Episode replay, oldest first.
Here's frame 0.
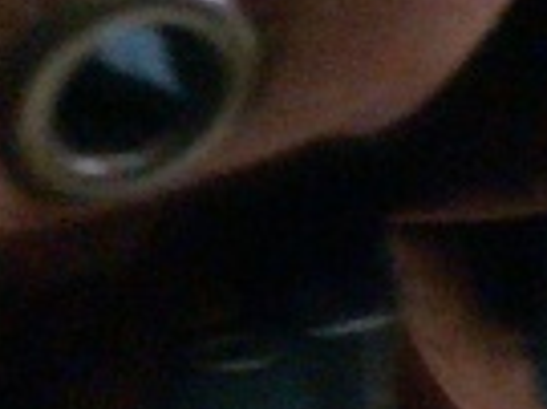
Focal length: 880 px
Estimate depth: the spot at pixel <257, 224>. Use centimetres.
9.2 cm
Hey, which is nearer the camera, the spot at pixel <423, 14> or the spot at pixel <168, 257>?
the spot at pixel <423, 14>
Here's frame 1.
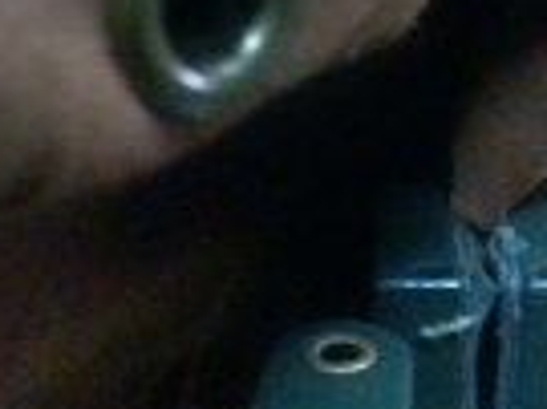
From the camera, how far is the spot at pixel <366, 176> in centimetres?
9.7 cm
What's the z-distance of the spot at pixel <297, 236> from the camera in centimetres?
9.3 cm
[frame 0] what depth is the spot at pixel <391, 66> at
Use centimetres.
7.1 cm
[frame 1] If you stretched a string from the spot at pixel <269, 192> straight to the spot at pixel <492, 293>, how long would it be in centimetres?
2.5 cm
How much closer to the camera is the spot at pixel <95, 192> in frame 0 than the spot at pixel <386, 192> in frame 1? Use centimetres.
2.6 cm
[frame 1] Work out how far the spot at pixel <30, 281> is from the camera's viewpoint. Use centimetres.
7.2 cm
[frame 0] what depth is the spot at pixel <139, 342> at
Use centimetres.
9.0 cm
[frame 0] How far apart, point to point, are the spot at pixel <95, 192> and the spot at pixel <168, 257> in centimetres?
2.2 cm
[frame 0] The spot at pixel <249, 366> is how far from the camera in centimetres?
7.2 cm
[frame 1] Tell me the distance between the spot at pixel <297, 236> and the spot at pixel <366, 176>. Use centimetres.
1.1 cm
